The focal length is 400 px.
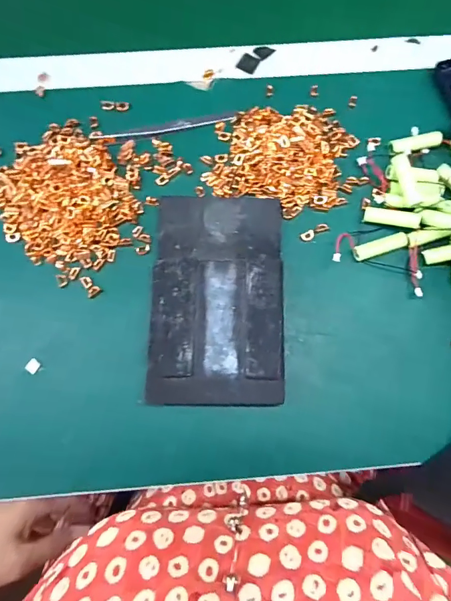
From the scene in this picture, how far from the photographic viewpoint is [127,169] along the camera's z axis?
0.396 m

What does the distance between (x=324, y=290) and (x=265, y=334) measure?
77 mm

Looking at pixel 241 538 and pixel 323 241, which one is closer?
pixel 241 538

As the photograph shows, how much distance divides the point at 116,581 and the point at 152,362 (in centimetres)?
15.2

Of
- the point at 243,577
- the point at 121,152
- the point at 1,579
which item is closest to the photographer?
the point at 243,577

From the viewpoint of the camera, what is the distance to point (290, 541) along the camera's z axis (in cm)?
27.0

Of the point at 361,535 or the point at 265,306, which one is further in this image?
the point at 265,306

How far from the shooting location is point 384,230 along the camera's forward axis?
0.378m

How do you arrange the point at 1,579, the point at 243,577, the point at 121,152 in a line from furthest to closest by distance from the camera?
the point at 121,152 → the point at 1,579 → the point at 243,577

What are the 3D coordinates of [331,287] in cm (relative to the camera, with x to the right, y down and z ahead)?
(10.0, -1.4, 37.0)

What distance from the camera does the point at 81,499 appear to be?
417 mm

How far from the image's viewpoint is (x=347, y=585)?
0.789ft

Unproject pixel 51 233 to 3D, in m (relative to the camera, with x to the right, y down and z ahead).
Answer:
(-0.164, -0.065, 0.383)

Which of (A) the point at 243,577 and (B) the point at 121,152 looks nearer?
(A) the point at 243,577

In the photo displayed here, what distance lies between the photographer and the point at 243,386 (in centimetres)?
33.9

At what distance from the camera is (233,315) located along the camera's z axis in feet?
1.149

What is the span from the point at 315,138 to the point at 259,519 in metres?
0.343

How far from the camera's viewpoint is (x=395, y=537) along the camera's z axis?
0.885 ft

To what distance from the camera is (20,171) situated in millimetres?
397

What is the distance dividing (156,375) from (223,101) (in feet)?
0.950

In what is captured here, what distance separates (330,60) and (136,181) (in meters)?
0.250

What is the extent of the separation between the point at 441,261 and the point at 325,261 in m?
0.110

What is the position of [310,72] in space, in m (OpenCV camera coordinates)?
(0.092, -0.247, 0.418)
